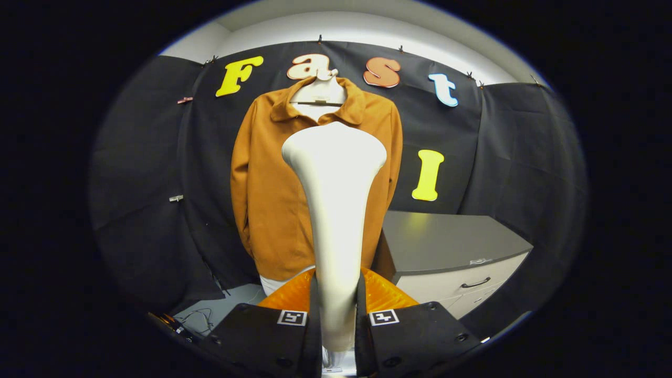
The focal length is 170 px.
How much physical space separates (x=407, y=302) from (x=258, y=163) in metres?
0.44

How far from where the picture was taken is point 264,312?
62mm

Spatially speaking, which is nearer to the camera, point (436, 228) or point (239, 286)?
point (436, 228)

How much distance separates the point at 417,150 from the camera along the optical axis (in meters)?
0.83

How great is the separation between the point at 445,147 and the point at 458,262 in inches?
32.20

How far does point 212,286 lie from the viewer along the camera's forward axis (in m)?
0.91

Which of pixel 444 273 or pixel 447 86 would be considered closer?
pixel 444 273

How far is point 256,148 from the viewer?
0.39 m

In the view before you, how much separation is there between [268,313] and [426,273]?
302 millimetres

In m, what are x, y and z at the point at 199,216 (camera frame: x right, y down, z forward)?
(-0.918, 0.150, 0.839)

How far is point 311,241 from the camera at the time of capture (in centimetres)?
43.8

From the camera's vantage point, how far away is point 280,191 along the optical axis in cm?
41.8

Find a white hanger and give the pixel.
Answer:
(318, 92)

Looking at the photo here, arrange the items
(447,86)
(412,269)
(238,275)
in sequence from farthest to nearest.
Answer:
(238,275)
(447,86)
(412,269)

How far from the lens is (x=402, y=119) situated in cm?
77.7

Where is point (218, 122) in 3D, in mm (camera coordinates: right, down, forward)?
(-683, -475, 693)

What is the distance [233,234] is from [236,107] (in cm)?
85.5

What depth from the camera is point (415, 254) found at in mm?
313
